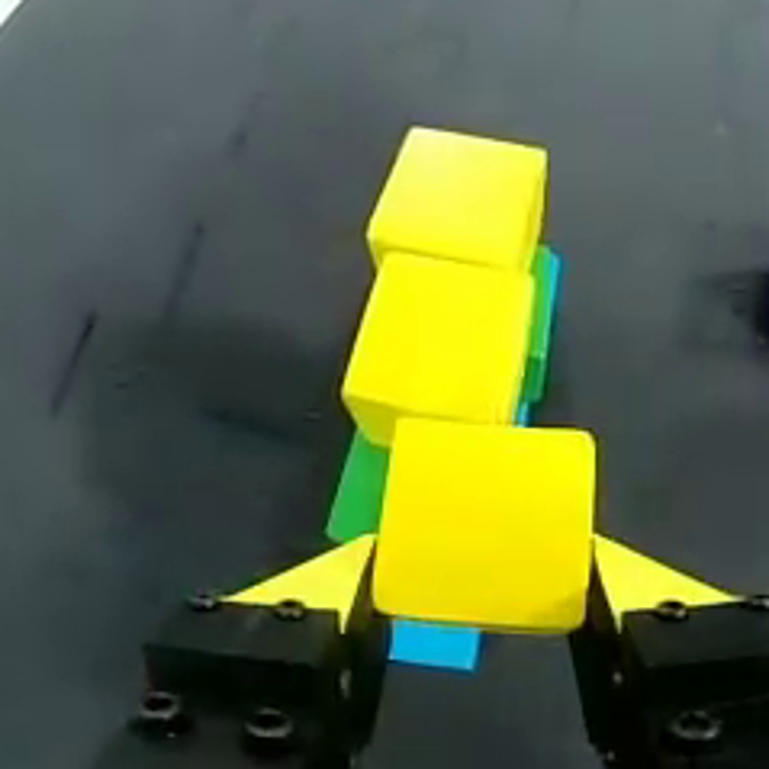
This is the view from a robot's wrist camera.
Trimming the picture from its left side, which would disappear sooner: the green cube seen at (358, 500) or the yellow cube seen at (487, 506)?
the green cube
Viewing this photo upside down, on which side of the green cube seen at (358, 500) does the yellow cube seen at (487, 506) appear: left or right?
left
